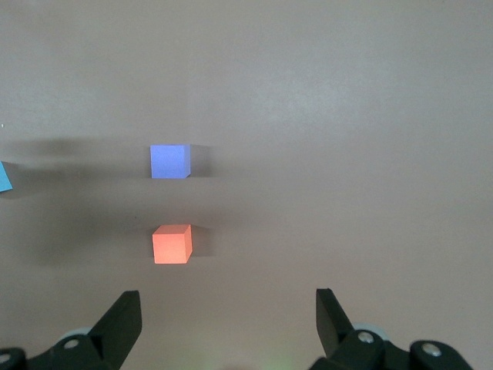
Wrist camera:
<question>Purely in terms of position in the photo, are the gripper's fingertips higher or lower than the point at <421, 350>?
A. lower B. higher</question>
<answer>B. higher</answer>
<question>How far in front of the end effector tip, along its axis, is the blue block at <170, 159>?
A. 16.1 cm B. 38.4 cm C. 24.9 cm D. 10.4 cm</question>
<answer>B. 38.4 cm</answer>
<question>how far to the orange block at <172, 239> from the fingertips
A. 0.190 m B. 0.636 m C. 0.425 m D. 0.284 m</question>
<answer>C. 0.425 m</answer>
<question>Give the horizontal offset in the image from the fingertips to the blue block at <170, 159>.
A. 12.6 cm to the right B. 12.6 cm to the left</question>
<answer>B. 12.6 cm to the left</answer>
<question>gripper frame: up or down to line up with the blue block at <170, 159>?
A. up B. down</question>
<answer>A. up</answer>
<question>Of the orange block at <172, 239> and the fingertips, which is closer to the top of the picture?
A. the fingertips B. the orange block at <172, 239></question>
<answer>B. the orange block at <172, 239></answer>
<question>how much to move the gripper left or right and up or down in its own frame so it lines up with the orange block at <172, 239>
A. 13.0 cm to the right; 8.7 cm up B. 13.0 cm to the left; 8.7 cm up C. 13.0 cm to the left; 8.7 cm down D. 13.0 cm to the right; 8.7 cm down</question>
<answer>C. 13.0 cm to the left; 8.7 cm down</answer>
